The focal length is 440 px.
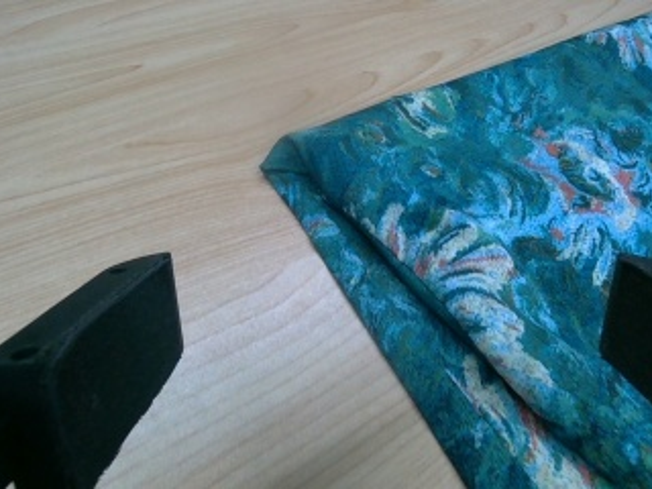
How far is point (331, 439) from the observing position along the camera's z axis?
0.145 meters

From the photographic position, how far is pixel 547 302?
0.171m

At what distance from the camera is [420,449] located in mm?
144

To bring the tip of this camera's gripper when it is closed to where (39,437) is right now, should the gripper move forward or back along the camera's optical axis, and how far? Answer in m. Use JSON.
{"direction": "back", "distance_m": 0.054}

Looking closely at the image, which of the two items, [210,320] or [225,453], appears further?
[210,320]

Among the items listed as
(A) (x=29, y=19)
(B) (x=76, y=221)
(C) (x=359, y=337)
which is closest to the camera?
(C) (x=359, y=337)

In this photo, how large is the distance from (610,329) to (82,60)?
0.909 feet

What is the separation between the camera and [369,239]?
0.183 m

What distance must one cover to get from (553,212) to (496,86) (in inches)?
3.16

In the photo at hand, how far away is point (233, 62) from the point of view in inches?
10.04

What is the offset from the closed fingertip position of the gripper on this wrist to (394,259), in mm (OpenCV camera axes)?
(12, -2, 60)

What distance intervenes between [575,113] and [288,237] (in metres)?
0.171

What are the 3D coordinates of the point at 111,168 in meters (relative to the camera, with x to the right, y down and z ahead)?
(-0.097, -0.035, 0.205)

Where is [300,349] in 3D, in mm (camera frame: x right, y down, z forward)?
(-9, 38, 162)

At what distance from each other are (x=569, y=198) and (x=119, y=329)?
19.3 centimetres

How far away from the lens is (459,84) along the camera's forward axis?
22.7 centimetres

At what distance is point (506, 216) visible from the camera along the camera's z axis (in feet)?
0.627

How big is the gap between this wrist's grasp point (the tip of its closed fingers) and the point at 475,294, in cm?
6.0

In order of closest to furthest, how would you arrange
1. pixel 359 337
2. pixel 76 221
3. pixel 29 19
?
pixel 359 337 < pixel 76 221 < pixel 29 19

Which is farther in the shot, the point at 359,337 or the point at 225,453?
the point at 359,337

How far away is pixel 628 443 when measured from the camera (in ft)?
0.421

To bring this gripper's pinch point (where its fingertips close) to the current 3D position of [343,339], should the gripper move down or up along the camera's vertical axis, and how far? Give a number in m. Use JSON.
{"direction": "down", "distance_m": 0.028}

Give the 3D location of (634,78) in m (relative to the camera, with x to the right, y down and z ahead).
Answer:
(0.180, -0.097, 0.247)

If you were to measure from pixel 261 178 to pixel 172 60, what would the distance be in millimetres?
104

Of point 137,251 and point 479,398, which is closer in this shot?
point 479,398

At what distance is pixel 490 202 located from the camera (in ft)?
0.640

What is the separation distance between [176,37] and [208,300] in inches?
6.98
